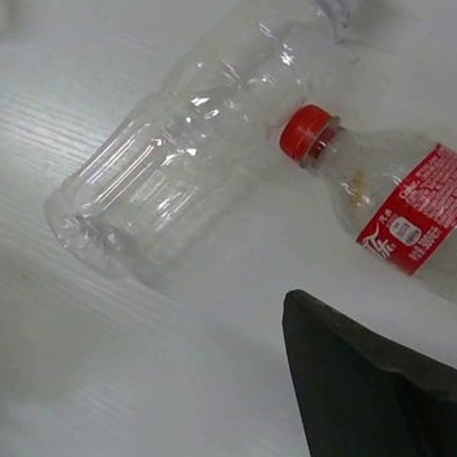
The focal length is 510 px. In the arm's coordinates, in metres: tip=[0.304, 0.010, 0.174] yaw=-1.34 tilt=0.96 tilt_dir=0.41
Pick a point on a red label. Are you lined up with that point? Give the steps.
Red label: at (423, 225)
Spot straight below the gripper: (216, 285)
Offset right in the picture ≈ 0.101 m
Offset up in the picture ≈ 0.029 m
Picture right, in the arm's axes = (cos(yaw), sin(yaw)) = (cos(-1.34), sin(-1.34)) = (0.229, -0.973)
Picture up, in the arm's axes = (-sin(yaw), cos(yaw)) = (0.973, 0.229)
Move = offset right × picture right + offset up × picture up = 0.101 × (0.229, -0.973) + 0.029 × (0.973, 0.229) = (0.051, -0.092) m
Goal = tip + move = (0.304, 0.010) + (0.051, -0.092) = (0.355, -0.082) m
Distance to move = √(0.051² + (-0.092)²) = 0.105 m
Lined up (within 0.02 m)? 0.105 ≥ 0.02, so no
